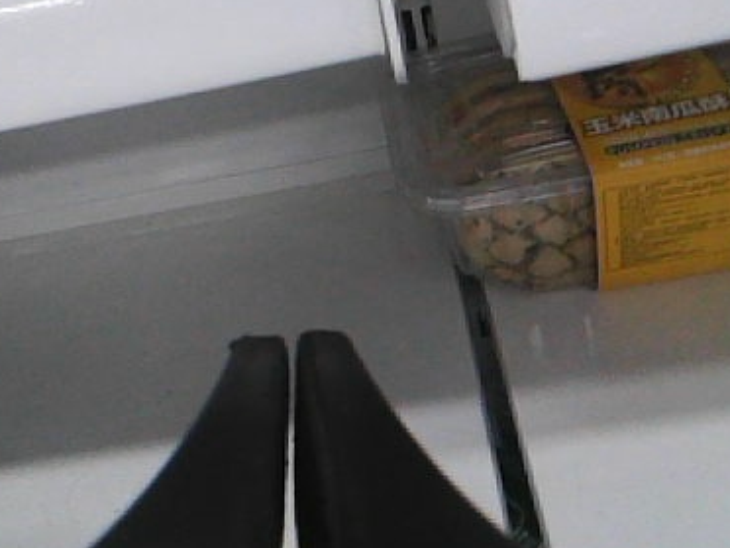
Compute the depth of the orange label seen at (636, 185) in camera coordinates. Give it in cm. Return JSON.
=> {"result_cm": 43.7}
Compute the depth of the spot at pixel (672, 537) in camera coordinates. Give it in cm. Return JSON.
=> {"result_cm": 39.7}
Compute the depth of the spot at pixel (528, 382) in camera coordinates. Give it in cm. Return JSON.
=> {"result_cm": 46.9}
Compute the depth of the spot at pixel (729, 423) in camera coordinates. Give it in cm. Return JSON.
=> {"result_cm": 43.1}
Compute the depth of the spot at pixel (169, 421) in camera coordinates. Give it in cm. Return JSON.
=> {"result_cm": 49.9}
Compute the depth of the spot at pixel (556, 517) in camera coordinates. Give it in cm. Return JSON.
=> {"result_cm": 41.3}
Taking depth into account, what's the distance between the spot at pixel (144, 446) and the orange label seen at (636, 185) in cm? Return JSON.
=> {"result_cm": 26.5}
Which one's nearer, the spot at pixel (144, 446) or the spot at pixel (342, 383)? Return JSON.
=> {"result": "spot at pixel (342, 383)"}
